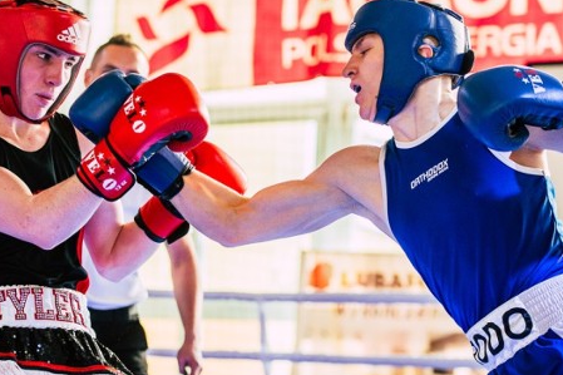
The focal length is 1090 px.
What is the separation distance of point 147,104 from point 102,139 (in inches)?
4.5

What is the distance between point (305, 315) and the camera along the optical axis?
5986 mm

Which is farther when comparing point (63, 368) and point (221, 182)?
point (221, 182)

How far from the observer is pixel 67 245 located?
2.23 metres

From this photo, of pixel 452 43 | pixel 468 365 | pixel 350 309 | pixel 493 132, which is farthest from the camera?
pixel 350 309

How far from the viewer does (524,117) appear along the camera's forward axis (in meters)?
2.02

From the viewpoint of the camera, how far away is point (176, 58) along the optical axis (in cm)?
694

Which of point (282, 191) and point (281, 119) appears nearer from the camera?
point (282, 191)

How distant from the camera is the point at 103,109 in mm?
2266

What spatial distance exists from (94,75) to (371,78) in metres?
1.30

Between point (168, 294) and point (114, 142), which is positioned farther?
point (168, 294)

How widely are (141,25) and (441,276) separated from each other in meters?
5.11

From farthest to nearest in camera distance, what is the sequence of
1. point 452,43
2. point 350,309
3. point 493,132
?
point 350,309 → point 452,43 → point 493,132

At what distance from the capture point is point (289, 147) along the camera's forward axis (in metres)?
6.86

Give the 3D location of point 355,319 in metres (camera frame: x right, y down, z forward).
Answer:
(0.40, 0.71, 5.91)

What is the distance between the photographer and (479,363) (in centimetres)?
224

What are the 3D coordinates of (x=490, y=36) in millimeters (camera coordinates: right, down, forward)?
(1189, -855, 6172)

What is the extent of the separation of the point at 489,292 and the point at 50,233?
2.81 ft

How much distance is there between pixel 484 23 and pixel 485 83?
4.33 m

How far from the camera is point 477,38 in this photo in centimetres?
622

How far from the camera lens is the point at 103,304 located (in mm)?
3243

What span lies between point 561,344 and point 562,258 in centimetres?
19

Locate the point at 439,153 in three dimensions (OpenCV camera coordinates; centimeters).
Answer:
(33, -7, 227)
